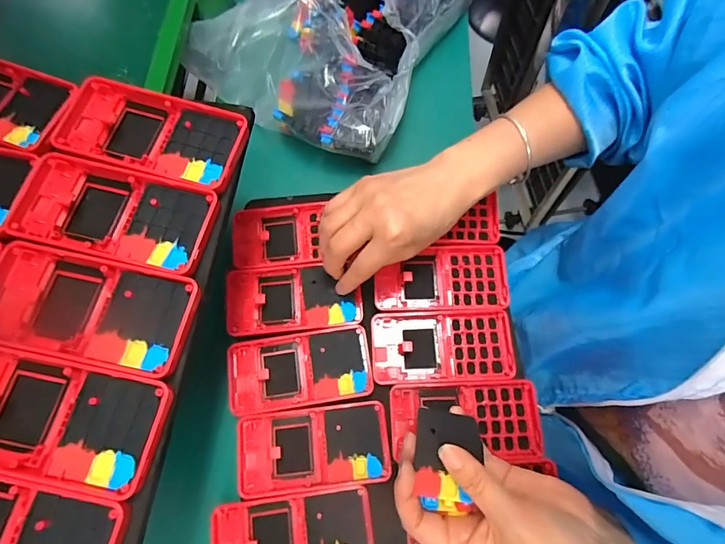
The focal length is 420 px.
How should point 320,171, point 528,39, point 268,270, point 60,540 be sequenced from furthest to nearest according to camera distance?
point 528,39
point 320,171
point 268,270
point 60,540

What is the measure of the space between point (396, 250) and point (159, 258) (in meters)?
0.17

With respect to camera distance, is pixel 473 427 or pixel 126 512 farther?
pixel 473 427

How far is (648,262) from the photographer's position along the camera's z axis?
286mm

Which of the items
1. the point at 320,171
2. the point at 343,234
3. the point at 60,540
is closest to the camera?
the point at 60,540

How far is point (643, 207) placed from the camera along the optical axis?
297 mm

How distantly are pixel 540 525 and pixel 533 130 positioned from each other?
0.30 m

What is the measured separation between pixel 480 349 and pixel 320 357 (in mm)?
189

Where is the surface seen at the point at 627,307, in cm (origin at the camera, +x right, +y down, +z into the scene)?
(17.8, 2.4, 27.8)

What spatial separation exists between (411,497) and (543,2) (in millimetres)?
957

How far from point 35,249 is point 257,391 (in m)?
0.20

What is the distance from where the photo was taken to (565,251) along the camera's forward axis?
15.70 inches

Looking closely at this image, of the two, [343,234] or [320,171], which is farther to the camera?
[320,171]

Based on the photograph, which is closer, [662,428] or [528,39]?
[662,428]

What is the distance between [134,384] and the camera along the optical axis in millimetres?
242

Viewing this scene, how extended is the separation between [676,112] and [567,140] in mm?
126

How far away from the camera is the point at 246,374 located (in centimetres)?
37.8

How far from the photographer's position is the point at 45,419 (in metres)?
0.24

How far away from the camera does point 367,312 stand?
382 millimetres

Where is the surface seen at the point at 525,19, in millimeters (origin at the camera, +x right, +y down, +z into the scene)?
(371, -573, 940)

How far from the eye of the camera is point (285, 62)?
493mm

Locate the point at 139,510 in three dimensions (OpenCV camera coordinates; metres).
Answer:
(-0.120, 0.129, 0.230)

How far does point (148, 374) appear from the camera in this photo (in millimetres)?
244
